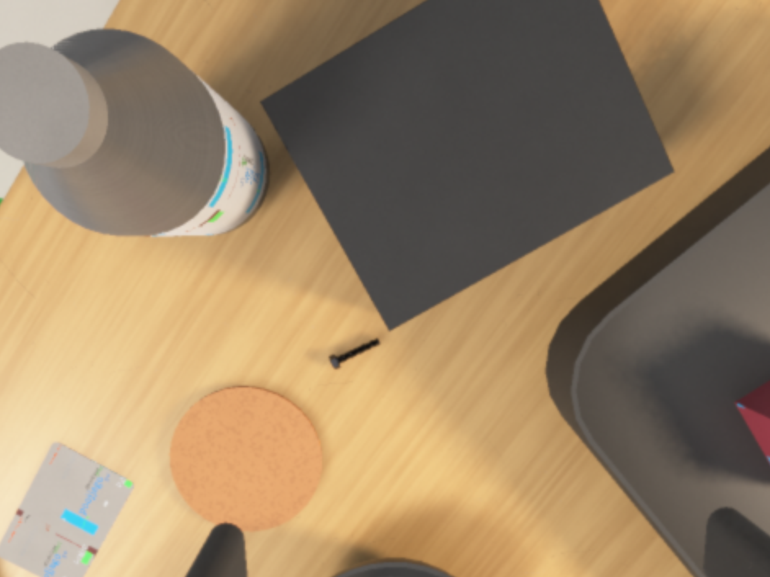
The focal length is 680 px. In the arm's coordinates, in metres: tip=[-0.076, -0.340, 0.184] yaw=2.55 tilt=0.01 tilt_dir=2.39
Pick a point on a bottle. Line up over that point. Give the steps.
Bottle: at (125, 138)
Going straight down, the gripper lands at: (405, 339)
Error right in the picture ≈ -0.091 m
Error up in the picture ≈ 0.092 m
Picture right, in the arm's axes = (cos(yaw), sin(yaw)) = (cos(2.55), sin(2.55)) = (-0.830, 0.558)
Picture up, in the arm's axes = (-sin(yaw), cos(yaw)) = (-0.558, -0.830)
Move = error right × picture right + error up × picture up = -0.091 × (-0.830, 0.558) + 0.092 × (-0.558, -0.830) = (0.024, -0.127) m
Goal = tip + move = (-0.076, -0.340) + (0.024, -0.127) = (-0.052, -0.467) m
Distance to move = √(0.024² + (-0.127)²) = 0.129 m
Lined up already (within 0.02 m)? 0.129 ≥ 0.02, so no
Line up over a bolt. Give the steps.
Bolt: at (352, 353)
Going straight down, the gripper lands at: (405, 339)
Error right in the picture ≈ -0.031 m
Error up in the picture ≈ -0.006 m
Picture right, in the arm's axes = (cos(yaw), sin(yaw)) = (cos(2.55), sin(2.55)) = (-0.830, 0.558)
Picture up, in the arm's axes = (-sin(yaw), cos(yaw)) = (-0.558, -0.830)
Move = error right × picture right + error up × picture up = -0.031 × (-0.830, 0.558) + (-0.006) × (-0.558, -0.830) = (0.029, -0.012) m
Goal = tip + move = (-0.076, -0.340) + (0.029, -0.012) = (-0.047, -0.352) m
Distance to move = √(0.029² + (-0.012)²) = 0.031 m
Lined up already (within 0.02 m)? 0.031 ≥ 0.02, so no
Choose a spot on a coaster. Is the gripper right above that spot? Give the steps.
Coaster: at (246, 458)
Going straight down, the gripper lands at: (405, 339)
Error right in the picture ≈ -0.097 m
Error up in the picture ≈ -0.067 m
Picture right, in the arm's axes = (cos(yaw), sin(yaw)) = (cos(2.55), sin(2.55)) = (-0.830, 0.558)
Picture up, in the arm's axes = (-sin(yaw), cos(yaw)) = (-0.558, -0.830)
Move = error right × picture right + error up × picture up = -0.097 × (-0.830, 0.558) + (-0.067) × (-0.558, -0.830) = (0.118, 0.001) m
Goal = tip + move = (-0.076, -0.340) + (0.118, 0.001) = (0.042, -0.339) m
Distance to move = √(0.118² + 0.001²) = 0.118 m
Lined up (within 0.02 m)? 0.118 ≥ 0.02, so no
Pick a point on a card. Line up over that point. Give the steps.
Card: at (64, 517)
Going straight down, the gripper lands at: (405, 339)
Error right in the picture ≈ -0.212 m
Error up in the picture ≈ -0.101 m
Picture right, in the arm's axes = (cos(yaw), sin(yaw)) = (cos(2.55), sin(2.55)) = (-0.830, 0.558)
Picture up, in the arm's axes = (-sin(yaw), cos(yaw)) = (-0.558, -0.830)
Move = error right × picture right + error up × picture up = -0.212 × (-0.830, 0.558) + (-0.101) × (-0.558, -0.830) = (0.232, -0.034) m
Goal = tip + move = (-0.076, -0.340) + (0.232, -0.034) = (0.156, -0.374) m
Distance to move = √(0.232² + (-0.034)²) = 0.234 m
Lined up already (within 0.02 m)? 0.234 ≥ 0.02, so no
